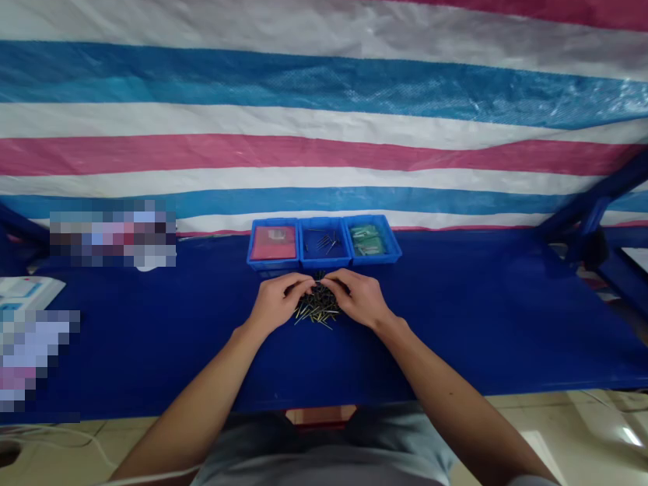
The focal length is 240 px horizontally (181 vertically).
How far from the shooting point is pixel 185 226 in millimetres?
539

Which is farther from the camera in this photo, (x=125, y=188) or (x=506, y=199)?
(x=506, y=199)

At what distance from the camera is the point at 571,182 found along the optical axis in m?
0.437

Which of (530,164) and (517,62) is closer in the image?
(517,62)

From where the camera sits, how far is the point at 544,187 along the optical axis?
45.5 centimetres

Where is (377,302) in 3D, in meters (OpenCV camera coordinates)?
(0.083, 0.119, 0.374)

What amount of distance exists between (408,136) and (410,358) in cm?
42.6

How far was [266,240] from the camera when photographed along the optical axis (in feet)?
1.582

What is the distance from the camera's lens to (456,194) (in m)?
0.492

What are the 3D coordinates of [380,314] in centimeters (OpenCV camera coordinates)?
(8.5, 14.1, 36.9)

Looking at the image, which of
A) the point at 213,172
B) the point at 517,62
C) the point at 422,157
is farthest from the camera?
the point at 213,172

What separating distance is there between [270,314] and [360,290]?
0.143 meters

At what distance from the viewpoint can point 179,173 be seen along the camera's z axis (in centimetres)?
43.6

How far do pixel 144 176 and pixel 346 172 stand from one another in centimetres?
35.8

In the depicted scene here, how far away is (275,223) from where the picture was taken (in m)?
0.534

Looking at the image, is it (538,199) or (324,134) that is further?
(538,199)

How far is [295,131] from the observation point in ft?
1.238

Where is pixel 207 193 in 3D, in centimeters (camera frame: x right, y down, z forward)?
(-22.8, -12.9, 47.8)

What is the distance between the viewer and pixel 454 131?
0.349 metres

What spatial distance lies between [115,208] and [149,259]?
13.0cm

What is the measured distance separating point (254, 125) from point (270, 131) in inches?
0.99

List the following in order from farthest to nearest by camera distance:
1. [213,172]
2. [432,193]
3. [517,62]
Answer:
[432,193] → [213,172] → [517,62]

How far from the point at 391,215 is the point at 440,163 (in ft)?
0.542
